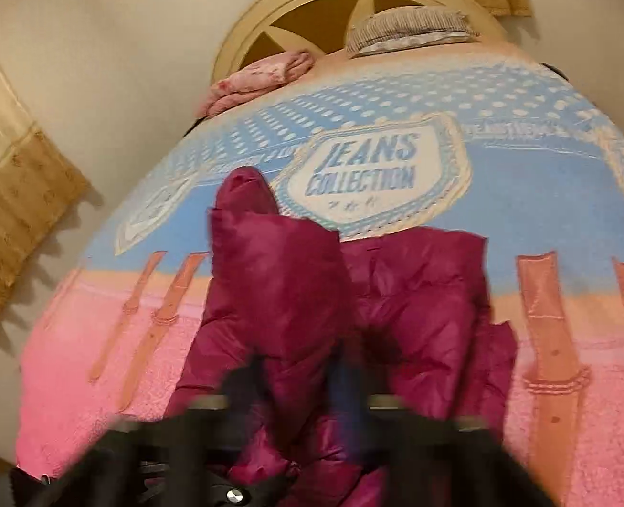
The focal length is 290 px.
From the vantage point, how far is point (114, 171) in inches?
63.04

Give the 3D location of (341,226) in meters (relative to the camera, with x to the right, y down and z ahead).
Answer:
(0.038, -0.035, 0.378)

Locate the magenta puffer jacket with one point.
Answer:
[285, 285]

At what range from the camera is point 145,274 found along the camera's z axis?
1.604ft

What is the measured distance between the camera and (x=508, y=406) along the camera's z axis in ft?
0.53

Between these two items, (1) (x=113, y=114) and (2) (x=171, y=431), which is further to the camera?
(1) (x=113, y=114)

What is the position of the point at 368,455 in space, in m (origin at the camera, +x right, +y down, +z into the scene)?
(0.015, 0.051, 0.061)

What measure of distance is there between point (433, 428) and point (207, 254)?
43.4cm

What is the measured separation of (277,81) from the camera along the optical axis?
1.11 meters

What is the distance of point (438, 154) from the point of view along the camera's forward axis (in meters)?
0.40

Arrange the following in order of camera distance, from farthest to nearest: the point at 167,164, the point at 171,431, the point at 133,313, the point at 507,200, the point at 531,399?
the point at 167,164
the point at 133,313
the point at 507,200
the point at 531,399
the point at 171,431

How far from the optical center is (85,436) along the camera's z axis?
10.62 inches

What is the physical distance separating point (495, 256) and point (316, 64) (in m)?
1.45

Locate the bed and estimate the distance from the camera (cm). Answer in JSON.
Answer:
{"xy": [498, 200], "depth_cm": 29.9}

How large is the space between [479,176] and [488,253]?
131 mm

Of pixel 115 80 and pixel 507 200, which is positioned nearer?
pixel 507 200

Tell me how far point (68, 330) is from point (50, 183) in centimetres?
130.6

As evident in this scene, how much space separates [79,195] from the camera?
134.9cm

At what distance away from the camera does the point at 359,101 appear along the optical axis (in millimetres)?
663
